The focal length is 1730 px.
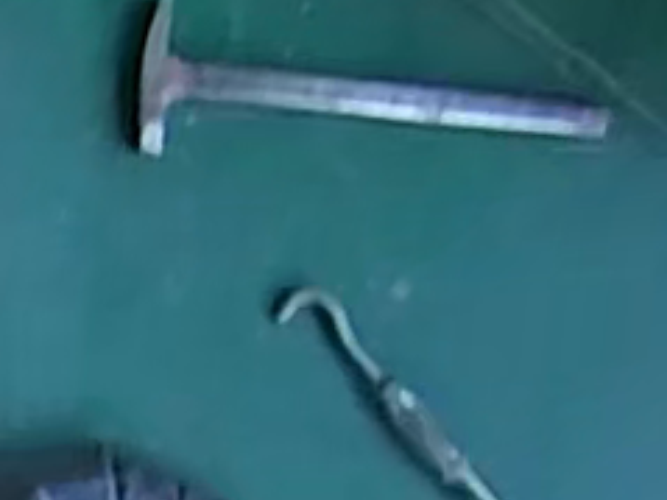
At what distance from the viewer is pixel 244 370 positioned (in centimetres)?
109.9

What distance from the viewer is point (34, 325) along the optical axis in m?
1.083

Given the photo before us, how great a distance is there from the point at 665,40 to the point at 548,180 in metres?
0.111

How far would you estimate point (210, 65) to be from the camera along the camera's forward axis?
3.553 feet

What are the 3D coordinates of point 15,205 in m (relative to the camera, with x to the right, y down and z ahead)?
(-0.199, -0.028, 1.073)

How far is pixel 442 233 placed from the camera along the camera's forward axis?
44.19 inches

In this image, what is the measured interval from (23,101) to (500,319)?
0.344m

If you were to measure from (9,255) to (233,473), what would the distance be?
19.9 cm

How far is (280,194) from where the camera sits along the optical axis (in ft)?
3.565

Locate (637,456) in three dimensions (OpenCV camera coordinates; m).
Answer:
(0.197, 0.135, 1.169)

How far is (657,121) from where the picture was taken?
1.103 meters

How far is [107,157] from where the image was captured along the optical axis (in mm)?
1076

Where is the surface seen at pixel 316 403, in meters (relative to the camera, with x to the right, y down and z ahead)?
(-0.011, 0.097, 1.103)

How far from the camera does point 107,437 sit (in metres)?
1.085

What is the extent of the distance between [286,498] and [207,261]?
0.528 feet

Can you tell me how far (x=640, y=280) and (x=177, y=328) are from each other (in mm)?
302

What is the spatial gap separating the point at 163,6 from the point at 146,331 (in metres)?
0.204

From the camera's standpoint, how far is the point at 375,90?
1092mm
